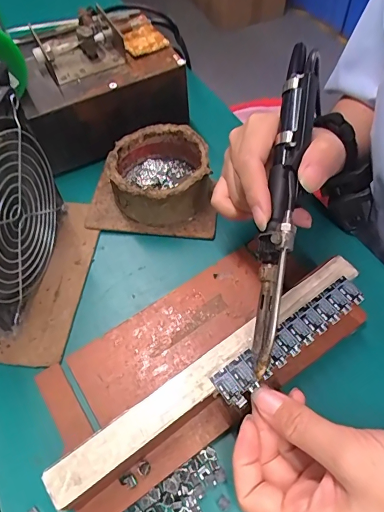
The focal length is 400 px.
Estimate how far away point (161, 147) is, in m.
0.32
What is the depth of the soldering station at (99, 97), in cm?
37.3
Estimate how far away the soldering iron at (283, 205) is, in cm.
23.2
